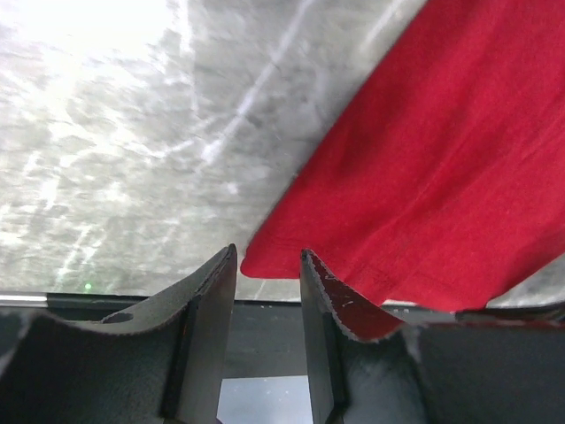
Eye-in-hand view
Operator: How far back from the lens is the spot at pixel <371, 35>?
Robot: around 14.2 centimetres
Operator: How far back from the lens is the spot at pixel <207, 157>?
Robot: around 17.0 centimetres
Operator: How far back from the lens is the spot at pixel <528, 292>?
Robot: around 32.1 centimetres
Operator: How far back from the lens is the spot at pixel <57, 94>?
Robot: around 13.9 centimetres
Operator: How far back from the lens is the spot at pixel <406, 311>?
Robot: around 30.6 centimetres
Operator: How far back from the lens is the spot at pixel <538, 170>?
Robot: around 20.2 centimetres
